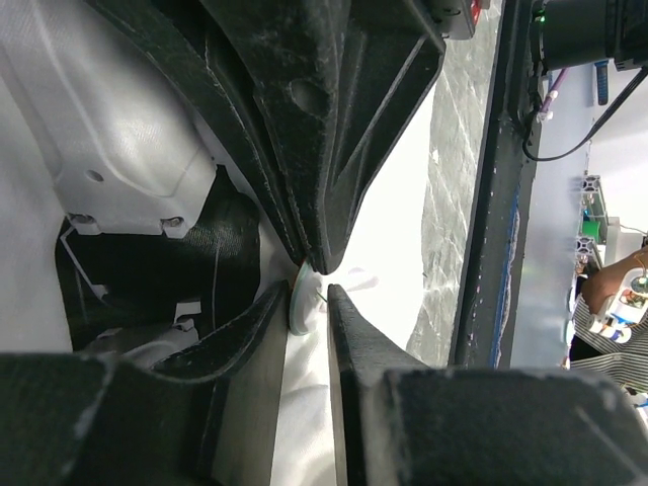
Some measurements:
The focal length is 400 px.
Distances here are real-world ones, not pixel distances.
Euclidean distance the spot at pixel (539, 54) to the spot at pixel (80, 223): 16 inches
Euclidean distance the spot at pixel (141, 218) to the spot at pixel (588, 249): 33 inches
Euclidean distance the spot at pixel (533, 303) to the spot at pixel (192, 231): 18 inches
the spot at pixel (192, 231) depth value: 5 inches
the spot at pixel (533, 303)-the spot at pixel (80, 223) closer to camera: the spot at pixel (80, 223)
